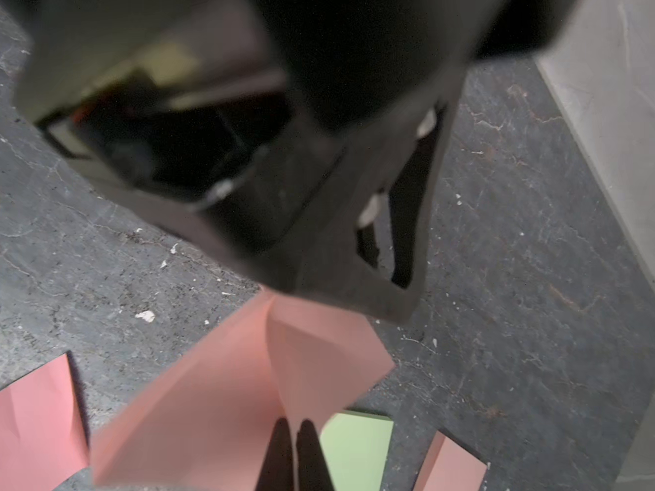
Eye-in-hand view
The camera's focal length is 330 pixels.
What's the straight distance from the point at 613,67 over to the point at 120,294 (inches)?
23.1 in

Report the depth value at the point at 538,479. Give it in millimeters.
447 mm

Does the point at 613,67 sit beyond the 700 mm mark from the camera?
no

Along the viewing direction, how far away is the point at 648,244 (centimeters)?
55.9 cm

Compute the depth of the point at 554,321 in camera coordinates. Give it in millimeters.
462 mm

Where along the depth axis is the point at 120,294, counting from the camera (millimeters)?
233 mm

